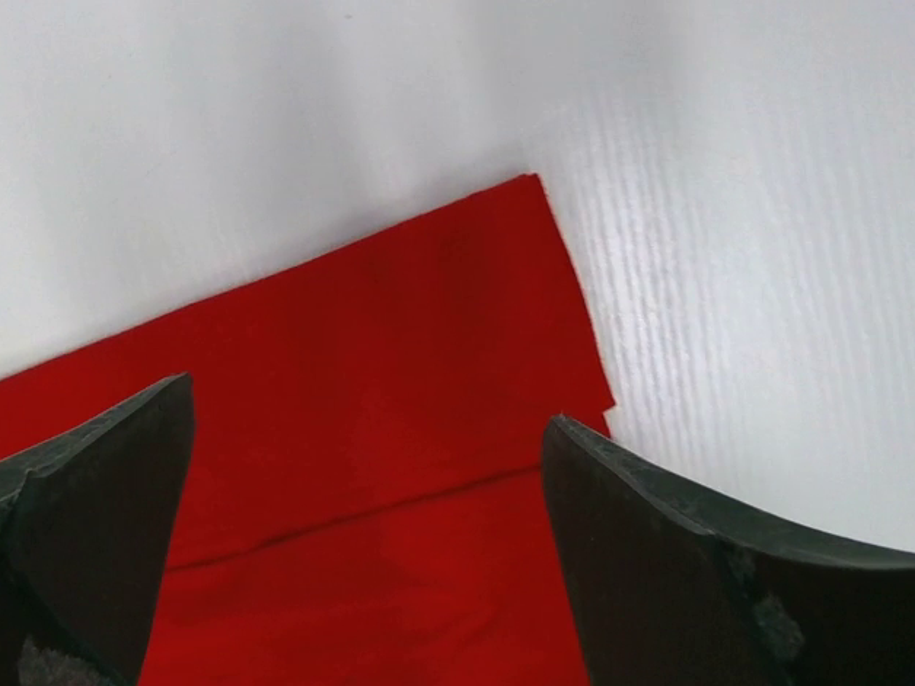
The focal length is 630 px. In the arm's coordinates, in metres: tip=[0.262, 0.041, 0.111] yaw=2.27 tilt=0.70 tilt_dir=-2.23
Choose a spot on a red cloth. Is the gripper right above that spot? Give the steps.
Red cloth: at (362, 581)
Where the gripper would land: (409, 343)
Gap right in the picture ≈ -0.019 m
Gap up in the picture ≈ -0.105 m
Picture right, in the arm's axes = (cos(yaw), sin(yaw)) = (cos(2.27), sin(2.27)) = (-0.644, 0.765)
Picture up, in the arm's axes = (-sin(yaw), cos(yaw)) = (-0.765, -0.644)
Move = gap right × picture right + gap up × picture up = -0.019 × (-0.644, 0.765) + (-0.105) × (-0.765, -0.644) = (0.093, 0.053) m
New position = tip + move = (0.262, 0.041) + (0.093, 0.053) = (0.355, 0.094) m
Length of the move = √(0.093² + 0.053²) = 0.107 m
Lined up (within 0.02 m)? 0.107 ≥ 0.02, so no
